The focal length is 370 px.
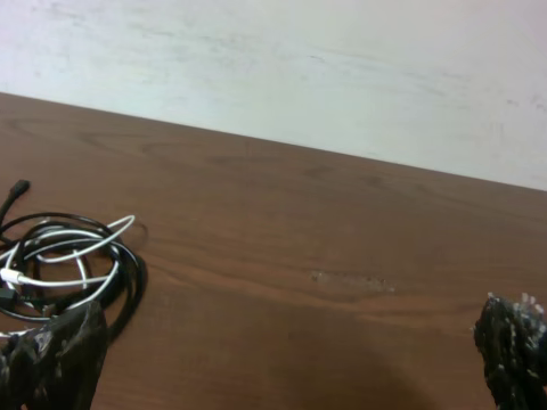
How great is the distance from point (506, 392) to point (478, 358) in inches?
0.43

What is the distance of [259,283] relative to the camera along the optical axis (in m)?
0.337

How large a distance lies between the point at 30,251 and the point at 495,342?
346 millimetres

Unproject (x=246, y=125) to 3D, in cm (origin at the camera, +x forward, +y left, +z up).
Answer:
(60.6, 4.3, 12.9)

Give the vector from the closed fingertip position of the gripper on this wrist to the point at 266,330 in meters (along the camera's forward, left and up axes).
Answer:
(0.200, 0.008, -0.066)

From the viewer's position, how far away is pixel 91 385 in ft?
0.303

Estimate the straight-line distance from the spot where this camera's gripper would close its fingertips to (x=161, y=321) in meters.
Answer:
0.222

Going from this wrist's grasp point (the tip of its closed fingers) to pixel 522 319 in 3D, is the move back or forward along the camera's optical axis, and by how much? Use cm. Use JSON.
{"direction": "back", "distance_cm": 1.9}

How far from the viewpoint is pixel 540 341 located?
69mm

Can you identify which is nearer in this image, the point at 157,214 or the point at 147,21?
the point at 157,214

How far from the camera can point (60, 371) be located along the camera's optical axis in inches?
3.19

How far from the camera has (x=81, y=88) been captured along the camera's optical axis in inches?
23.90

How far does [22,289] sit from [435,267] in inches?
15.09

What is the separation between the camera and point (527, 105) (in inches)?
21.26

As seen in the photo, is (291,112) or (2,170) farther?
(291,112)

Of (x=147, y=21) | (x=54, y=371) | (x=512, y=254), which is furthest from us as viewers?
(x=147, y=21)

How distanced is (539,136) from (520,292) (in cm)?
31.5

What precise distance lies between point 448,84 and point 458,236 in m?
0.237

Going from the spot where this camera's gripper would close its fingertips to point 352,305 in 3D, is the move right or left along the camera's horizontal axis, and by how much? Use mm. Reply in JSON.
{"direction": "right", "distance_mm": 68}

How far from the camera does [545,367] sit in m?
0.067

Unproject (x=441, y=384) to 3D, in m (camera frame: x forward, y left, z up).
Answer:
(0.273, -0.127, -0.135)

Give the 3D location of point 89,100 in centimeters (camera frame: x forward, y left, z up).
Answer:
(61.6, 30.3, 17.2)

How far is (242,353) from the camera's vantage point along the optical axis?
0.903 feet

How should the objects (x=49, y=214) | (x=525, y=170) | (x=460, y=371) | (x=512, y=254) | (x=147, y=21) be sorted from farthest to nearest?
(x=525, y=170) > (x=147, y=21) > (x=512, y=254) > (x=49, y=214) > (x=460, y=371)

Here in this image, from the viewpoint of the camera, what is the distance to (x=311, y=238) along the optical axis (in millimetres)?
404

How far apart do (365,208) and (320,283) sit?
15.9cm
